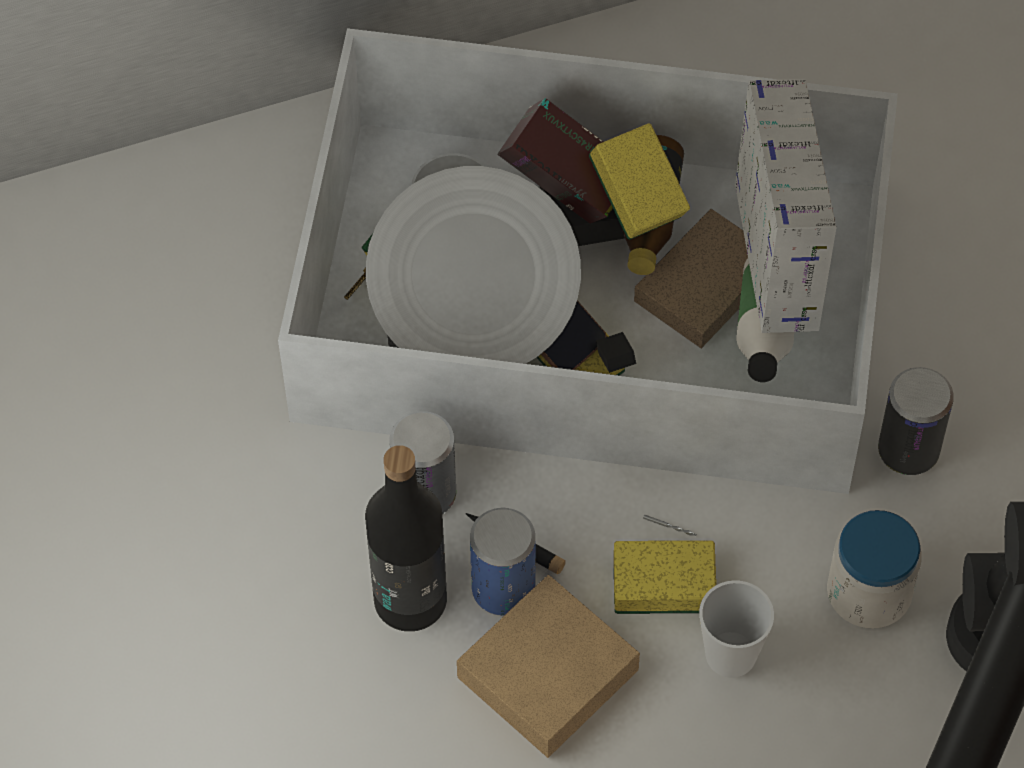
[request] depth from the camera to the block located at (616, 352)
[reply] about 3.10 m
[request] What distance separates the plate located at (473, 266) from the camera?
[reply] about 3.10 m
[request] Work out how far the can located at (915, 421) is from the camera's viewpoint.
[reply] about 3.00 m
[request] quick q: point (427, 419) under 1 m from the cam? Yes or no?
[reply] no
